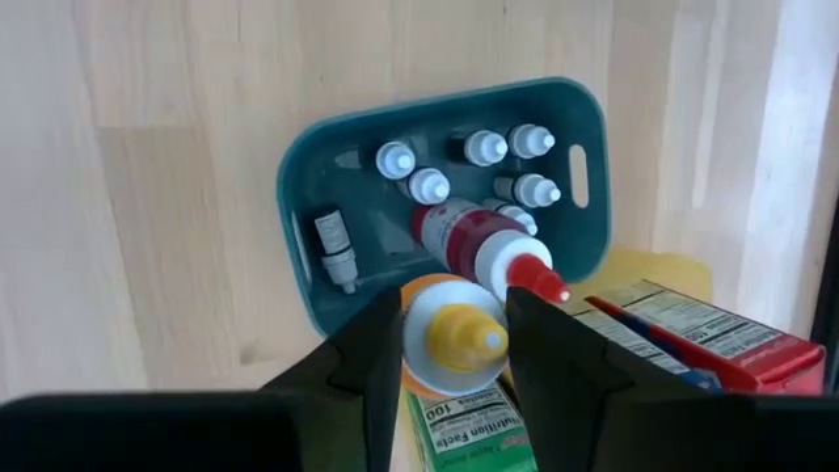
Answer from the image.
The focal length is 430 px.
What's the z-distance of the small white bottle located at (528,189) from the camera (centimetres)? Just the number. 22.3
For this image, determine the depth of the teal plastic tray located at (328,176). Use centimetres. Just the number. 22.6
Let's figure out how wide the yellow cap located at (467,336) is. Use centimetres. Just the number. 1.8
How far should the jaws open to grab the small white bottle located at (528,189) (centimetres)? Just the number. 1.7
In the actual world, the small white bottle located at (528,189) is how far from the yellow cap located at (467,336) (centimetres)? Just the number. 14.5
